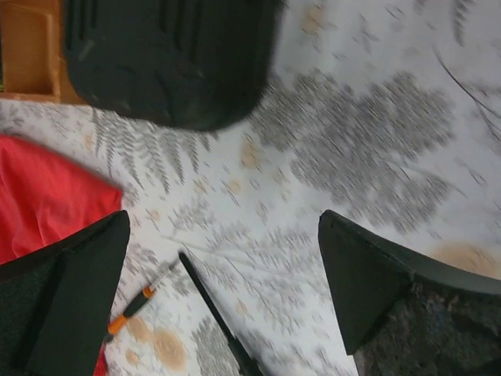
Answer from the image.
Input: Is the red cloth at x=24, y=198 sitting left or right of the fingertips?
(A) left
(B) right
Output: A
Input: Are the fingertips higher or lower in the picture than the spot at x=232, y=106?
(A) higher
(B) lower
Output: B
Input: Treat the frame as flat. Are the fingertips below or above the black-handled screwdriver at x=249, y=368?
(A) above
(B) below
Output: A
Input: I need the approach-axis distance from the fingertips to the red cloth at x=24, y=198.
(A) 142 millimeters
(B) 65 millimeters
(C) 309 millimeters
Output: A
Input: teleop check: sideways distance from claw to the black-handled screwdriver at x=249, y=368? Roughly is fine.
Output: right by 20 millimeters
